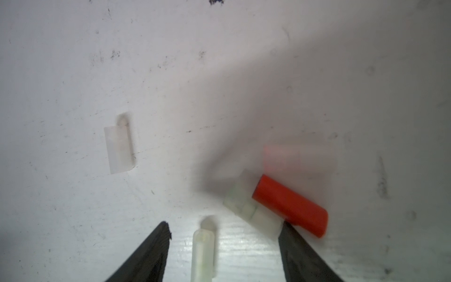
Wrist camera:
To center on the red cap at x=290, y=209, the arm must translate right.
